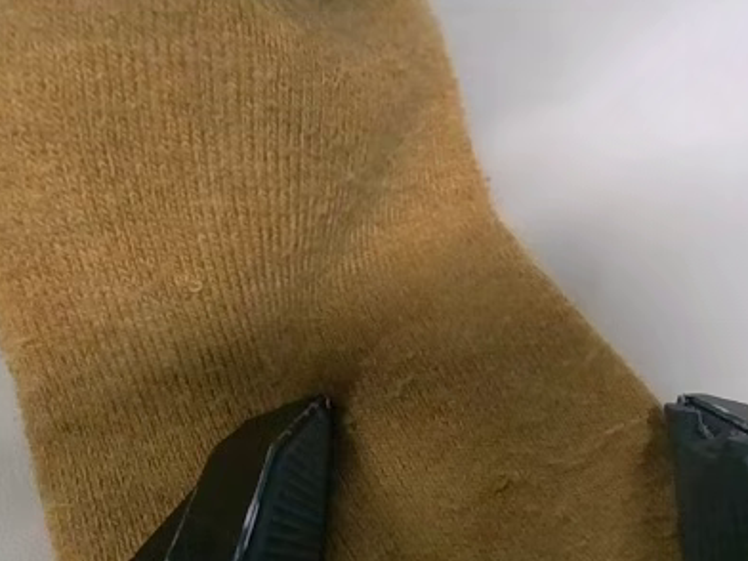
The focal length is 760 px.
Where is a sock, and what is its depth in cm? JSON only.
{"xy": [231, 218], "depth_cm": 9.8}
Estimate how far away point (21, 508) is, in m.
0.089
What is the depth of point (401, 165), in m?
0.114
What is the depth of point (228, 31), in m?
0.099
